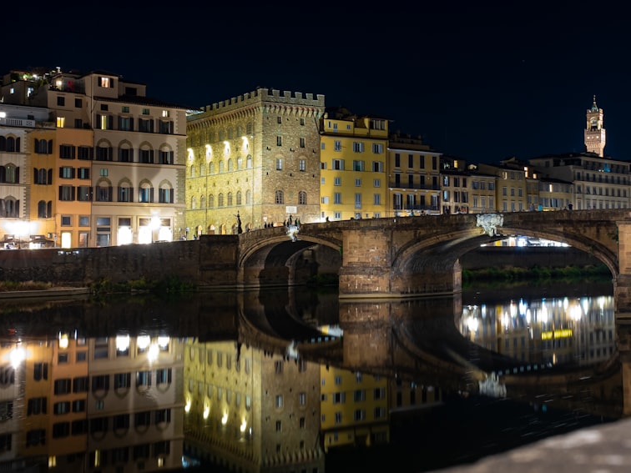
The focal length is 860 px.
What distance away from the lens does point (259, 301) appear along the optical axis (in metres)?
50.9

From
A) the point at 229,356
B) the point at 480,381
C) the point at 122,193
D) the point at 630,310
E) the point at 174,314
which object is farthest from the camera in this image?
the point at 122,193

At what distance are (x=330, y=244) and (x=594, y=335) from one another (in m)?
21.8

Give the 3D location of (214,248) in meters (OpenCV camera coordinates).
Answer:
(-6.80, 0.79, 58.68)

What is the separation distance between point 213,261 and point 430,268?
15.6 m

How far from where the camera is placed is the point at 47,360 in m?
28.0

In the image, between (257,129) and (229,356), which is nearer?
(229,356)

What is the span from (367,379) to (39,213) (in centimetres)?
4243

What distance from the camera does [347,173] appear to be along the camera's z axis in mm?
77260

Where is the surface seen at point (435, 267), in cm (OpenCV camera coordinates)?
(715, 184, 5136)

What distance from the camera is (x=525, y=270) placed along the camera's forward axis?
73.0 m

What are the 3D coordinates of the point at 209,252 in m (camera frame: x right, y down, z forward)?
(-7.11, 1.07, 58.48)

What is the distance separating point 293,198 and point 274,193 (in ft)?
6.57

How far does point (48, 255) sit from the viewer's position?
52.9m

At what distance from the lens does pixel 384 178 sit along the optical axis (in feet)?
258

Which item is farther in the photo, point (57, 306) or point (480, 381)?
point (57, 306)

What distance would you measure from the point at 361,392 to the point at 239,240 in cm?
3715

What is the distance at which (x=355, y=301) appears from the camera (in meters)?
48.2

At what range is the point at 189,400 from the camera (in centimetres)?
2196

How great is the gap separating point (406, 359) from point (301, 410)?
7802mm

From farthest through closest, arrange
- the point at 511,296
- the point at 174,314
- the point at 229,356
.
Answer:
the point at 511,296 → the point at 174,314 → the point at 229,356

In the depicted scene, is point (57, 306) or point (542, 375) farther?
point (57, 306)

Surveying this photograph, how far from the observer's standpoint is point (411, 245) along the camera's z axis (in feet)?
153
